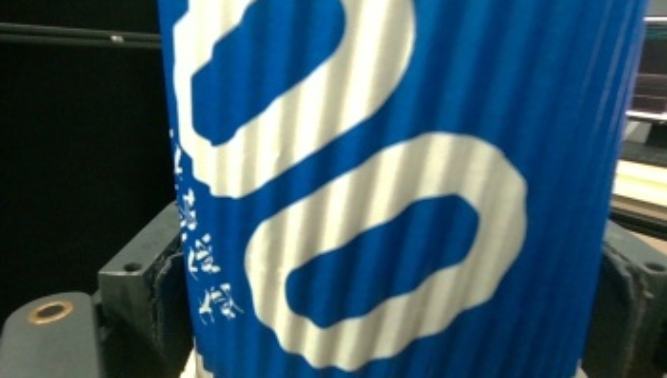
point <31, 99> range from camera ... 39.7 inches.
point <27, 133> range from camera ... 40.3 inches.
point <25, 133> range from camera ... 40.1 inches.
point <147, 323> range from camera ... 2.6 inches.
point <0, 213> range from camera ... 40.5 inches.
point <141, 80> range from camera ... 46.8 inches.
